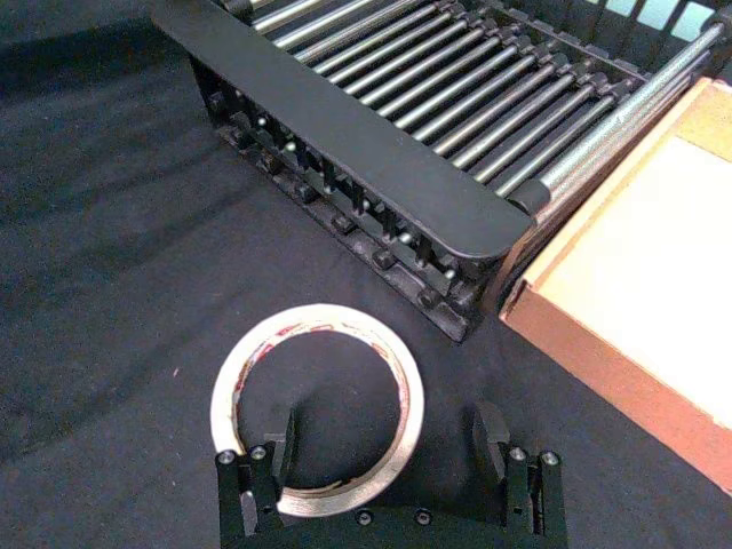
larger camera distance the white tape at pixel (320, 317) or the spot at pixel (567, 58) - The spot at pixel (567, 58)
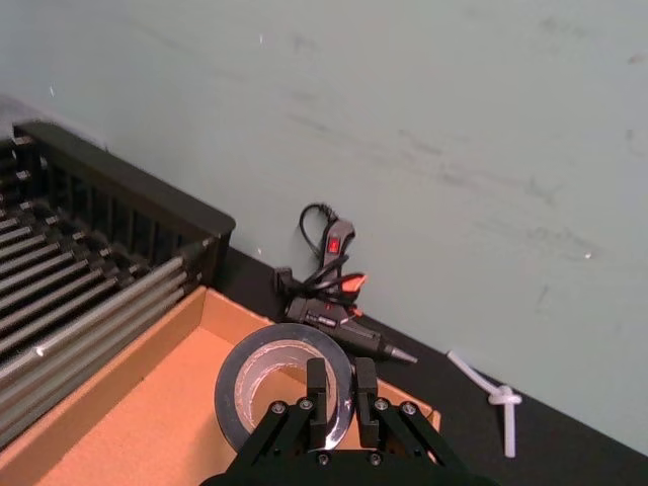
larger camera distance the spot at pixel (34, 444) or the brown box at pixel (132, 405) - The brown box at pixel (132, 405)
